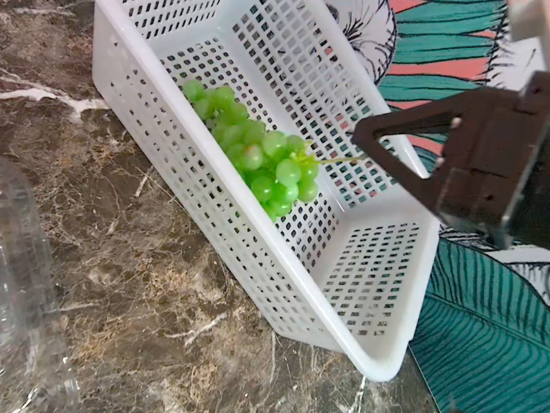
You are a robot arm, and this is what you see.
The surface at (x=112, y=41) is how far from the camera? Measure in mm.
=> About 247 mm.
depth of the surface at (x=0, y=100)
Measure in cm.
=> About 25.7 cm.
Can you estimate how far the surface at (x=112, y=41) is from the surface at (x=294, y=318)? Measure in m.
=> About 0.229 m.
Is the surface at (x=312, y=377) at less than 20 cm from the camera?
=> No.
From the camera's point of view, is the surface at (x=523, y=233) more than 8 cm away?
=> Yes.
